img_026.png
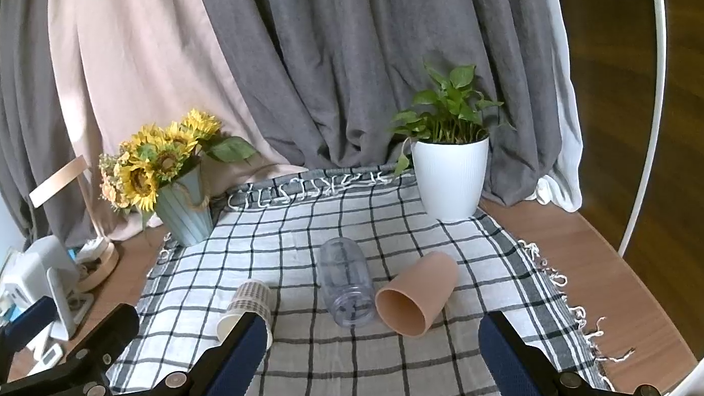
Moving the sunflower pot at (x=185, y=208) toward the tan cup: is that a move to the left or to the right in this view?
right
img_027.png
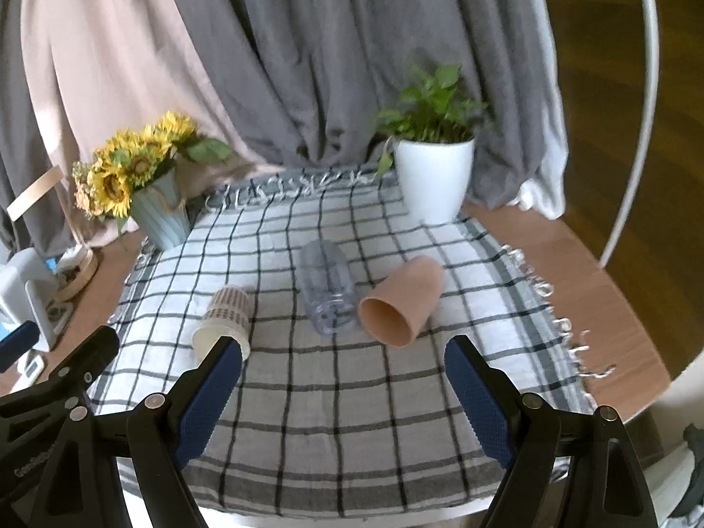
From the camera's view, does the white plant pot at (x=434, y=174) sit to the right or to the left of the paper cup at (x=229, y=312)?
right
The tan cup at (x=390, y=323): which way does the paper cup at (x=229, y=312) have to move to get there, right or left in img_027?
right
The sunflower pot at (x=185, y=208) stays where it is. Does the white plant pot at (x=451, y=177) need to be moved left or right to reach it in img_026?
left
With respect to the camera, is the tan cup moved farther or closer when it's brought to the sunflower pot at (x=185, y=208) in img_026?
farther
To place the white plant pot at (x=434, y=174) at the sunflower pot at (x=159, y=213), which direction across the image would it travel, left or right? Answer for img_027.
left
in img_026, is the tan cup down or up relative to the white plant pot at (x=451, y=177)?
down
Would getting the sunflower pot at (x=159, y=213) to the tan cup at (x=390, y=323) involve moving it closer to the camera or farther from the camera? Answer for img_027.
closer
